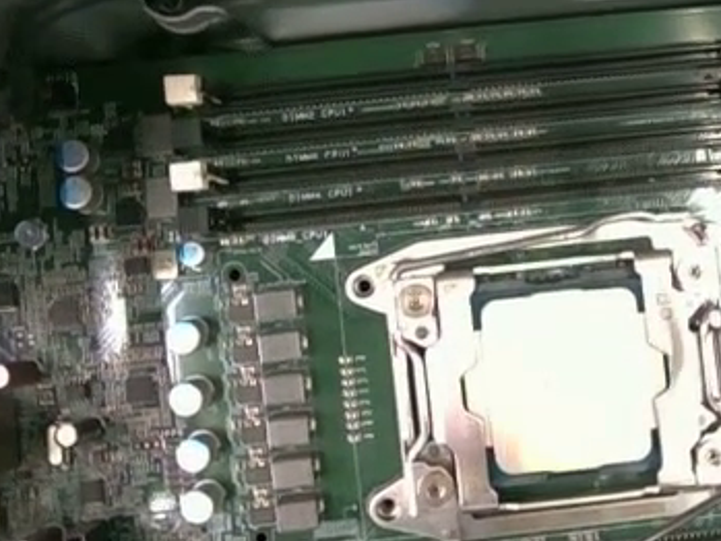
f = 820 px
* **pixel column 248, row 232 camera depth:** 209 mm
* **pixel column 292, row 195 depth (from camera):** 209 mm
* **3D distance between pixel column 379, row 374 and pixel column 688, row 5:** 124 mm
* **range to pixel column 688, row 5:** 201 mm
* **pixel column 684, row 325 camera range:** 194 mm
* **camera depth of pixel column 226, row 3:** 193 mm
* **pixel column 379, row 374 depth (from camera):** 207 mm
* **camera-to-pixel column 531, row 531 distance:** 202 mm
